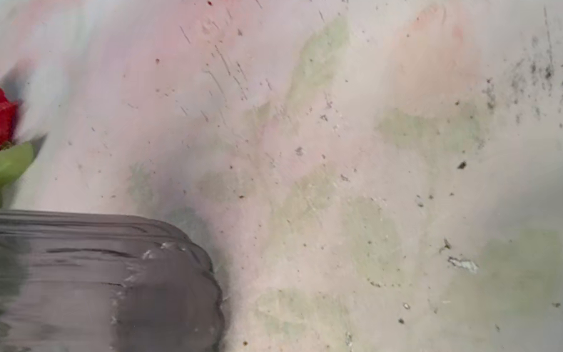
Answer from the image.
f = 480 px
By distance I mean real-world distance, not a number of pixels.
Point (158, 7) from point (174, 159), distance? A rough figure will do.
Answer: 0.11 m
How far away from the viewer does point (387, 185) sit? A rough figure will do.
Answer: 0.20 m
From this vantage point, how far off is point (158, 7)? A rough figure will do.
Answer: 0.36 m
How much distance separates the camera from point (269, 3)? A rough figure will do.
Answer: 0.28 m
